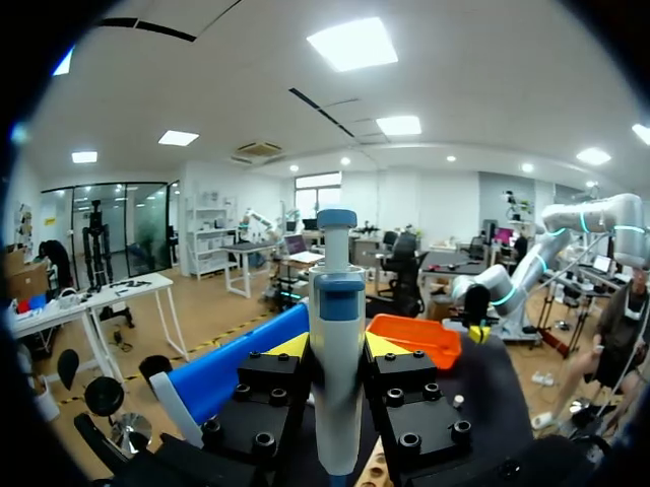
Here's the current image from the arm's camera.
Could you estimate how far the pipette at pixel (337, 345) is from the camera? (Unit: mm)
88 millimeters
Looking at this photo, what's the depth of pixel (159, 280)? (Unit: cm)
127.9 centimeters
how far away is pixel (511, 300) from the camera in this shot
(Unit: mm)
514 millimeters
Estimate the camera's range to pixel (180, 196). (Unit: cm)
372.6 centimeters
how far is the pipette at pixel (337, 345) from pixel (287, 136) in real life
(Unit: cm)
386.2 centimeters
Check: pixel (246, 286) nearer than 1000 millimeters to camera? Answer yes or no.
no
